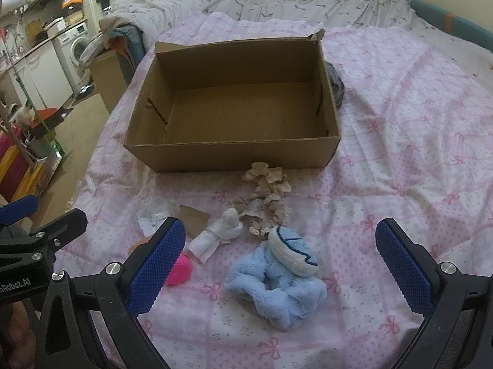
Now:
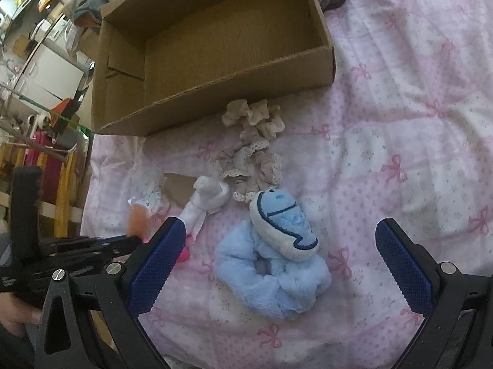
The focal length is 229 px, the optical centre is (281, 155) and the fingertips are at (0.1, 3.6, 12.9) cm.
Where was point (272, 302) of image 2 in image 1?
[285, 304]
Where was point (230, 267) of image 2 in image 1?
[247, 279]
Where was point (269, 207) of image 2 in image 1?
[286, 235]
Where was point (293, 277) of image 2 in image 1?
[301, 286]
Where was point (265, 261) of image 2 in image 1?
[271, 281]
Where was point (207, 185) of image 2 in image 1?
[235, 215]
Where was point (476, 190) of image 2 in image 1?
[428, 235]
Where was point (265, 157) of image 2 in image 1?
[278, 206]
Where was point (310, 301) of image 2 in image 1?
[314, 305]
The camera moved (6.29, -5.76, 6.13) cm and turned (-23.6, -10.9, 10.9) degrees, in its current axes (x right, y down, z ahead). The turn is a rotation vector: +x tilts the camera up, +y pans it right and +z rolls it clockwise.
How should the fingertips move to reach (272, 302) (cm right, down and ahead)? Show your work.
Match in image 1: (285, 304)
Lens distortion: large, but it has little effect on this depth
Without the rotation = (285, 304) rotated by (23.6, 10.9, -10.9) degrees = (342, 189)
Parallax in y = 189 − 302 = -113 px
Pixels from centre = 189 − 155 = 34 px
Depth = (focal length × move down − pixels from centre × move ahead) ÷ parallax = (229 × (-5.76) − 34 × 6.13) ÷ (-113) = (-1319.04 − 208.42) ÷ (-113) = -1527.46 ÷ (-113) = 13.5 cm
Right of the camera ≈ -0.6 cm
Down from the camera ≈ 10.2 cm
Offset = (right, down, depth) − fingertips = (-0.6, 10.2, 13.5) − (0.1, 3.6, 12.9) = (-0.7, 6.6, 0.6) cm
Is that point where the fingertips would close? no
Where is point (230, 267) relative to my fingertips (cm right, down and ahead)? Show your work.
Match in image 1: (247, 279)
Lens distortion: large, but it has little effect on this depth
Without the rotation = (247, 279) rotated by (23.6, 10.9, -10.9) degrees = (305, 174)
Parallax in y = 174 − 267 = -93 px
Pixels from centre = 174 − 155 = 19 px
Depth = (focal length × move down − pixels from centre × move ahead) ÷ parallax = (229 × (-5.76) − 19 × 6.13) ÷ (-93) = (-1319.04 − 116.47) ÷ (-93) = -1435.51 ÷ (-93) = 15.4 cm
Right of the camera ≈ -3.9 cm
Down from the camera ≈ 8.3 cm
Offset = (right, down, depth) − fingertips = (-3.9, 8.3, 15.4) − (0.1, 3.6, 12.9) = (-4.0, 4.7, 2.5) cm
Is that point where the fingertips would close? no
